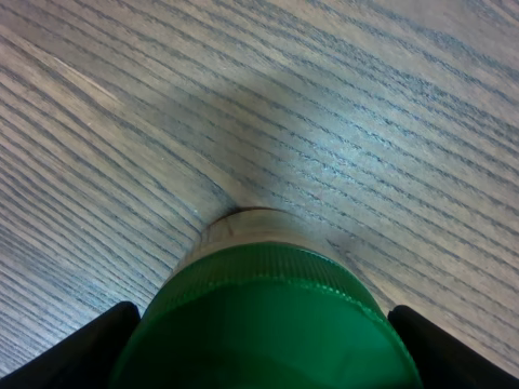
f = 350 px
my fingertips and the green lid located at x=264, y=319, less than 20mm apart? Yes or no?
no

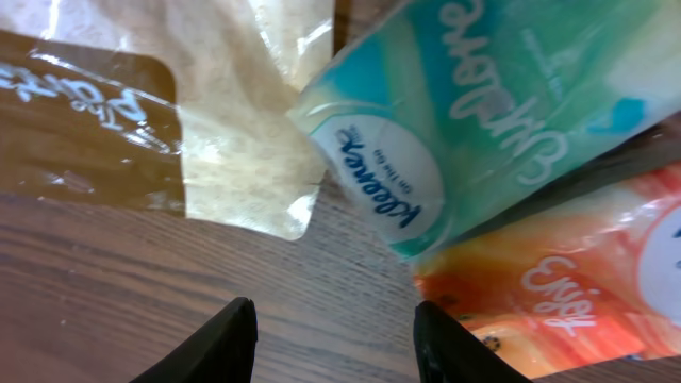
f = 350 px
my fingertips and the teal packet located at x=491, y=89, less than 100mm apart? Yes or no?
yes

